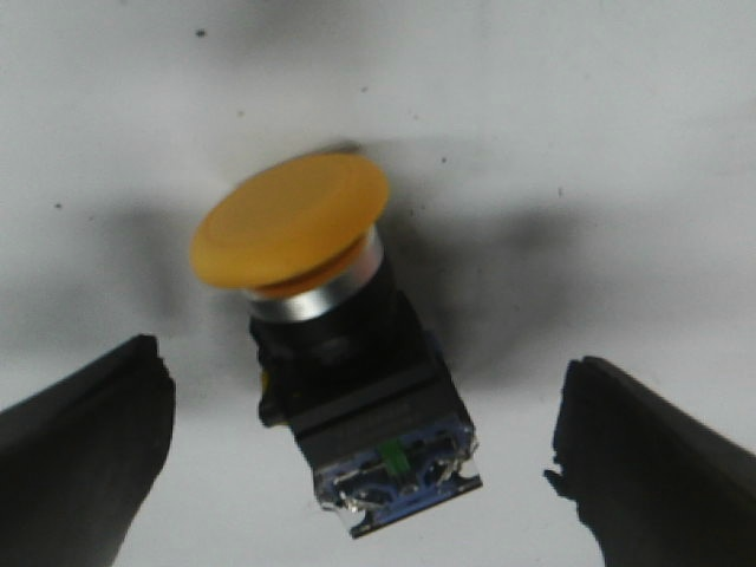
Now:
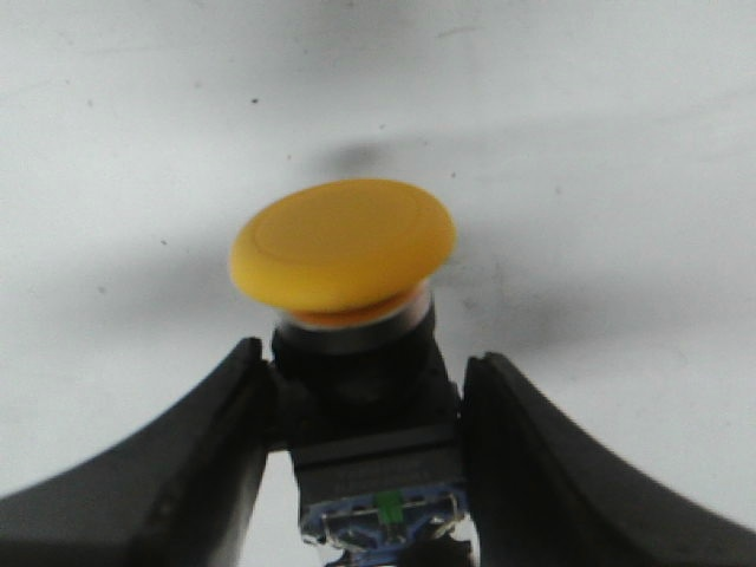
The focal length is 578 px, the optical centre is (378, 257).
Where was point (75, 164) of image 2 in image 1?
out of view
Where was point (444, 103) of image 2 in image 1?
[446, 71]
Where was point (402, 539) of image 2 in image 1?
moved
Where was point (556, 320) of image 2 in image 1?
[532, 334]
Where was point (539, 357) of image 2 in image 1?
[507, 372]
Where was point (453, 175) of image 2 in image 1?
[443, 161]
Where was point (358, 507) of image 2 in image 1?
moved
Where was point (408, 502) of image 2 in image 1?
moved
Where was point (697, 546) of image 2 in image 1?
on the gripper
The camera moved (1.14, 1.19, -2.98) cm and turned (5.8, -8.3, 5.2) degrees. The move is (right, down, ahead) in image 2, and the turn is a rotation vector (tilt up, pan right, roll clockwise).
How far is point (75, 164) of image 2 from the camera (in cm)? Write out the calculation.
In image 1: out of view, so can't triangulate
Depth by eye: about 14.8 cm
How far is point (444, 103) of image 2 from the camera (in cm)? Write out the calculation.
In image 1: (446, 71)
Lens distortion: small
Without the rotation = (446, 71) rotated by (-5.8, 8.3, -5.2) degrees = (515, 121)
Parallax in x = 515 - 444 = 71 px
Pixels from centre = 515 - 378 = 137 px
Depth = (focal length * move right - pixels from centre * move ahead) / parallax = (578 * 1.14 - 137 * (-2.98)) / 71 = (658.92 - (-408.26)) / 71 = 1067.18 / 71 = 15.0 cm
